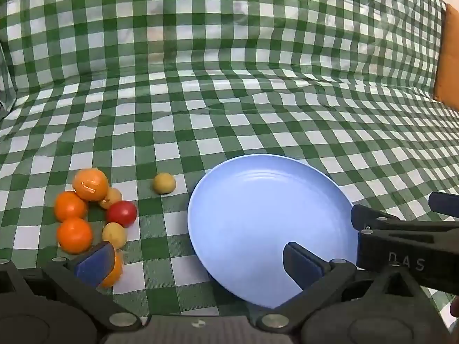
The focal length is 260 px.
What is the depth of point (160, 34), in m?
0.480
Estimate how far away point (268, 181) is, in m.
0.329
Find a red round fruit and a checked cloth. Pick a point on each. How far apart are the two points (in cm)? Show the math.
Red round fruit: pixel (123, 212), depth ≈ 26.9 cm
Checked cloth: pixel (134, 66), depth ≈ 51.0 cm
Offset in the image plane ≈ 28.9 cm
Depth offset = 51.0 - 26.9 = 24.1 cm
Total distance = sqrt(offset in the image plane^2 + depth offset^2) = sqrt(28.9^2 + 24.1^2) = 37.6 cm
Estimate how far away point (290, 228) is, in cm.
28.7
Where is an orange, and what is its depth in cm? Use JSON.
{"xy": [75, 235], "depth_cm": 23.6}
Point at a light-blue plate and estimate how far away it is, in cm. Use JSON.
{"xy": [255, 204], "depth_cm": 30.6}
